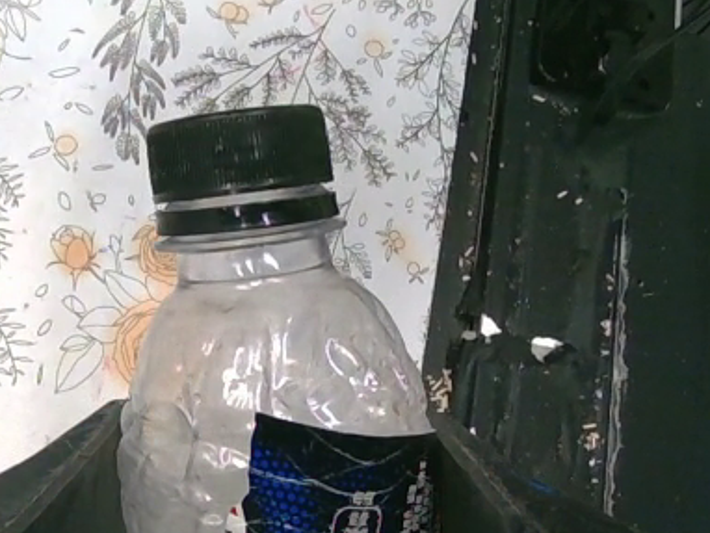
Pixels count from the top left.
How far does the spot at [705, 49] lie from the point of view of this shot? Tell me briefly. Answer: The spot at [705, 49] has a depth from the camera of 15.7 inches.
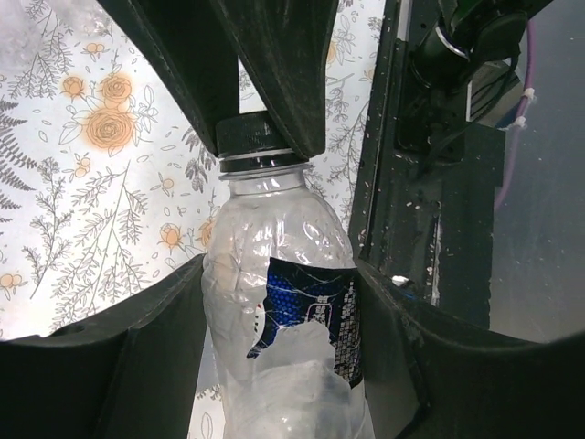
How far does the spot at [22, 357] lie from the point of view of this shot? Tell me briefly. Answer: The spot at [22, 357] has a depth from the camera of 1.7 inches.
